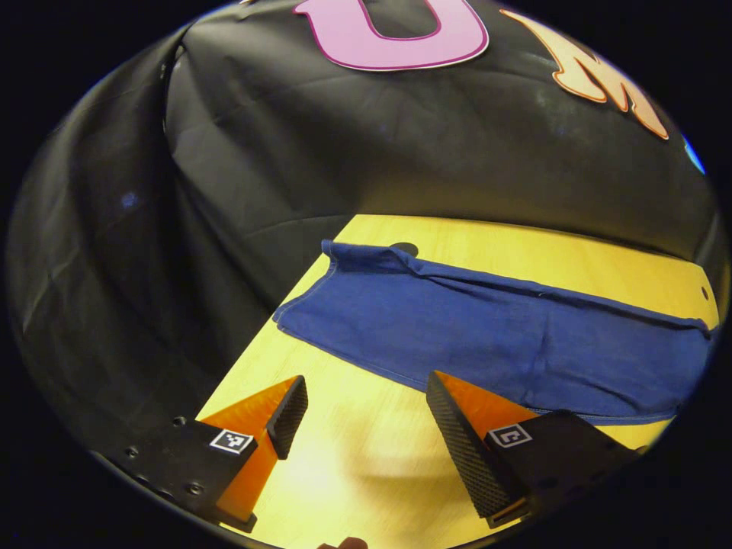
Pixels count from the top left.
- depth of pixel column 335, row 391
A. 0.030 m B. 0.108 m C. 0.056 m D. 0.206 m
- D
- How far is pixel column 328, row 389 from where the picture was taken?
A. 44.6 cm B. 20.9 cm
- B
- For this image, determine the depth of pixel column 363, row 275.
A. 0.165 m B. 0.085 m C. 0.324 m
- C
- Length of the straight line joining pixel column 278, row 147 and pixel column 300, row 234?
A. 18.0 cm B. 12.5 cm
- A
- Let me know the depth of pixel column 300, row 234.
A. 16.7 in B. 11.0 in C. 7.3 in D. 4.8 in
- A
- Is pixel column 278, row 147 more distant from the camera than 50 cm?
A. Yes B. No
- B
